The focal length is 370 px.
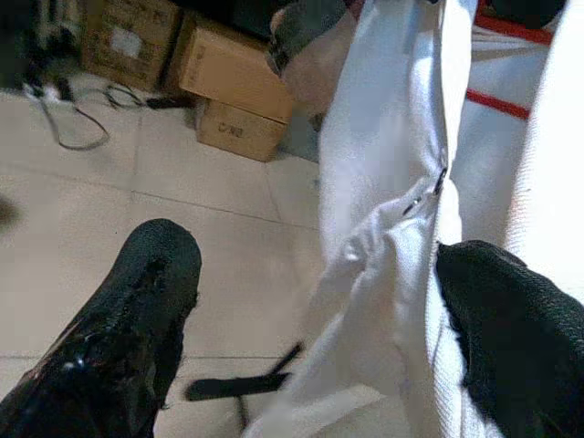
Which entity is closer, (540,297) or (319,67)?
(540,297)

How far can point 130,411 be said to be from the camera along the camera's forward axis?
0.060 meters

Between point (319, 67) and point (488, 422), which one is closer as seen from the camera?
point (488, 422)

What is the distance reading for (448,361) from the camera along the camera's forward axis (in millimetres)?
80

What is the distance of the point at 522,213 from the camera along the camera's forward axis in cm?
10.3

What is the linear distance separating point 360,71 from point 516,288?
0.683ft

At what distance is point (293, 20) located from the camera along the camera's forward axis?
282 mm

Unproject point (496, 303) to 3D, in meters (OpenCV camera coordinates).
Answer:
(0.042, 0.018, 0.075)

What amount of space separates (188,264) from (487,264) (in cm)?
6.8

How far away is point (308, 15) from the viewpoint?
0.274 meters

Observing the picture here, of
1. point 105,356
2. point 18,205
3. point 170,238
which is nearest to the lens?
point 105,356

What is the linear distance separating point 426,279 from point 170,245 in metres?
0.063

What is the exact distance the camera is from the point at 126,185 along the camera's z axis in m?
1.164

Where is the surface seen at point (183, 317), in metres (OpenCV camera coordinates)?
(-0.026, 0.024, 0.085)

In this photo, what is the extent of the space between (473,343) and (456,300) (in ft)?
0.033

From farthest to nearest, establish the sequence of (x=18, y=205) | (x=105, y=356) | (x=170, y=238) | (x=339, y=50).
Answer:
1. (x=18, y=205)
2. (x=339, y=50)
3. (x=170, y=238)
4. (x=105, y=356)

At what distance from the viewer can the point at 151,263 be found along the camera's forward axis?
75 mm

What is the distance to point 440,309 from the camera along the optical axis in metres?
0.087

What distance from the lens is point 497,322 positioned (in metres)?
0.075

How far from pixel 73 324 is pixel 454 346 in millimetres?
76

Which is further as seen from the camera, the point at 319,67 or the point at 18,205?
the point at 18,205

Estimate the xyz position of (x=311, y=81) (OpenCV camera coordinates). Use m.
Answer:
(0.015, -0.112, 0.306)

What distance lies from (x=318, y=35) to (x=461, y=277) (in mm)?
247
